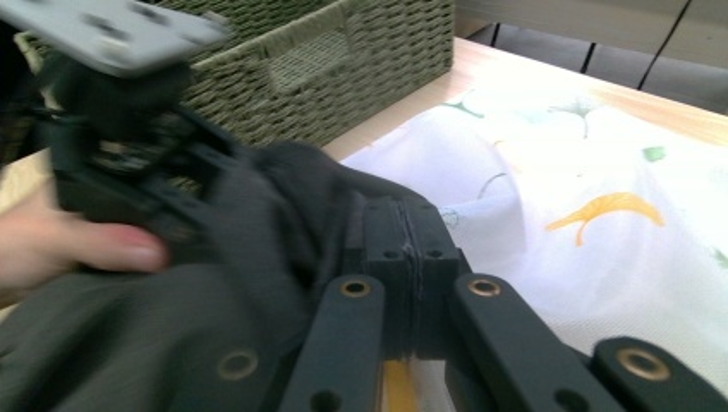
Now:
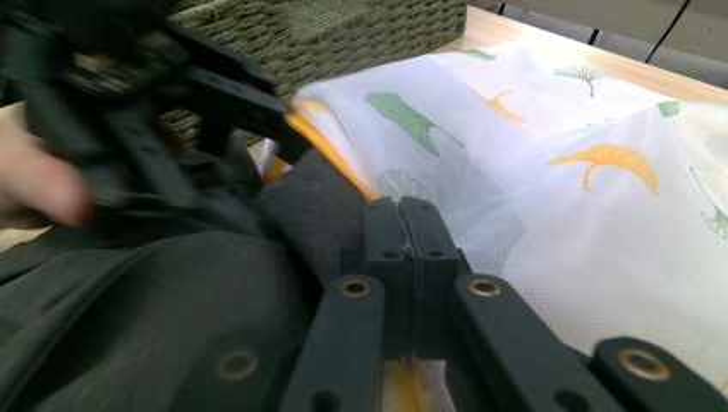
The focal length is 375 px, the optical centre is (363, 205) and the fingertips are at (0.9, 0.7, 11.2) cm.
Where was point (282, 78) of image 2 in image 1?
[266, 130]
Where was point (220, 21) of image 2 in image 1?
[198, 84]
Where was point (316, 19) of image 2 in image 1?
[298, 70]
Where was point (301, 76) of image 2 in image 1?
[285, 127]
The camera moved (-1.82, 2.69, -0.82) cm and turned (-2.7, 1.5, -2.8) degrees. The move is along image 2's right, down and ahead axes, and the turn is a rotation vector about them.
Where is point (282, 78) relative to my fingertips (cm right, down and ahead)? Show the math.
In image 1: (266, 130)
Lens distortion: small
Without the rotation = (266, 130) rotated by (2.7, -1.5, 2.8) degrees = (259, 106)
Disparity in y = 106 - 78 = 28 px
Pixels from centre = 106 - 205 = -99 px
Depth = (focal length × move down - pixels from centre × move ahead) / disparity = (375 × 2.69 - (-99) × (-0.82)) / 28 = (1008.75 - 81.18) / 28 = 927.57 / 28 = 33.1 cm
Right of the camera ≈ -7.2 cm
Down from the camera ≈ -11.4 cm
From the fingertips = (right, down, depth) - fingertips = (-7.2, -11.4, 33.1) - (0.9, 0.7, 11.2) = (-8.1, -12.1, 21.9) cm
Between the fingers? no
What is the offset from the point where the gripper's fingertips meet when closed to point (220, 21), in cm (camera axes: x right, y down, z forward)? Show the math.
In image 1: (198, 84)
Lens distortion: small
Without the rotation = (198, 84) rotated by (2.7, -1.5, 2.8) degrees = (190, 54)
Disparity in y = 54 - 21 = 33 px
Pixels from centre = 54 - 205 = -151 px
Depth = (focal length × move down - pixels from centre × move ahead) / disparity = (375 × 2.69 - (-151) × (-0.82)) / 33 = (1008.75 - 123.82) / 33 = 884.93 / 33 = 26.8 cm
Right of the camera ≈ -10.3 cm
Down from the camera ≈ -13.3 cm
From the fingertips = (right, down, depth) - fingertips = (-10.3, -13.3, 26.8) - (0.9, 0.7, 11.2) = (-11.2, -14.0, 15.6) cm
Between the fingers? no
